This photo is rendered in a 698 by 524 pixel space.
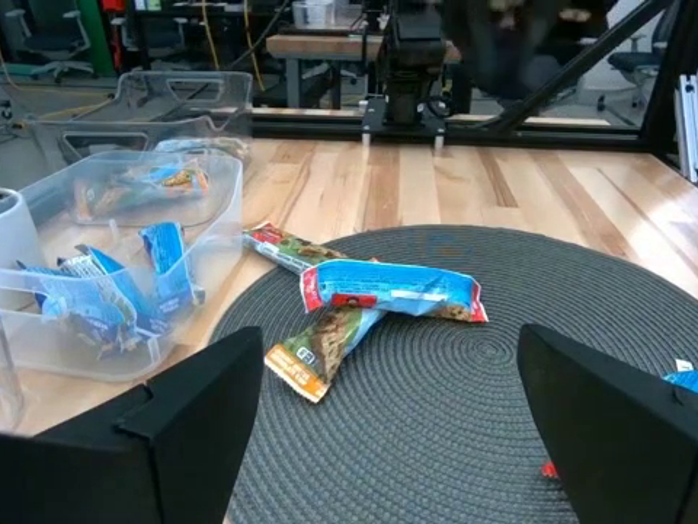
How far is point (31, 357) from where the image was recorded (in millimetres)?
298

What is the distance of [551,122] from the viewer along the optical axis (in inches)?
28.35

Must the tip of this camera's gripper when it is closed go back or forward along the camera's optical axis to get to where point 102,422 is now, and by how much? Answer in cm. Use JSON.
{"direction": "back", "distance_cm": 4.7}

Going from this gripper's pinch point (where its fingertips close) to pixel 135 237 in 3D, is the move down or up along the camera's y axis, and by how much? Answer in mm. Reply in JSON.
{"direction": "up", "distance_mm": 43}

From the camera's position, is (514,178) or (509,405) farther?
(514,178)

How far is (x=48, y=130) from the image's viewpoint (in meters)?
0.488

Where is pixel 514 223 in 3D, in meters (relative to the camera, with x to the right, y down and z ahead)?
(0.169, -0.039, 0.482)

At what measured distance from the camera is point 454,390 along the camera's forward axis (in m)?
0.287

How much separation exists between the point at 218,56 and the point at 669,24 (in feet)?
12.078

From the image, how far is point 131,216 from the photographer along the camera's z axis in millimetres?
459

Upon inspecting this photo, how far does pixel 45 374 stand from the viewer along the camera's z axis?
11.81 inches

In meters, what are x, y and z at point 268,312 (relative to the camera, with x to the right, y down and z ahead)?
(-0.060, 0.038, 0.352)

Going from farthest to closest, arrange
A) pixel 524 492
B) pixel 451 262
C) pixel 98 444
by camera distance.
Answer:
1. pixel 451 262
2. pixel 524 492
3. pixel 98 444

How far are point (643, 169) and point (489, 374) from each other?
0.480 metres

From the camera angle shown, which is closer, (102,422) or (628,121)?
(102,422)

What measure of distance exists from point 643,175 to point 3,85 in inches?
205.67

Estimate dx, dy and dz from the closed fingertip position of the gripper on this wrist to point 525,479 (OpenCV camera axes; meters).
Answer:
(0.079, 0.090, 0.126)

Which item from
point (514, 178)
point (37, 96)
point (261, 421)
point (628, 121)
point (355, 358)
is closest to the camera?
point (261, 421)

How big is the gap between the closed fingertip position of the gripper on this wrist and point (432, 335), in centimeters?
22.9

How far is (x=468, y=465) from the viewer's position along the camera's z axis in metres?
0.242

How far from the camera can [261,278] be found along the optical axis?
1.283 feet

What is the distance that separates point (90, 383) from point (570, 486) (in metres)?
0.294

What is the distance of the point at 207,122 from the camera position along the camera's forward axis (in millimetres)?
502

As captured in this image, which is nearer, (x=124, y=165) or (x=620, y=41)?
(x=124, y=165)

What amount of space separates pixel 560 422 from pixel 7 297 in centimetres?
35.7

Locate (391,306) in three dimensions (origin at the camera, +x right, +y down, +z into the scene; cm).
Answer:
(2.9, 3.0, 32.3)

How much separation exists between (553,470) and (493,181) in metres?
0.404
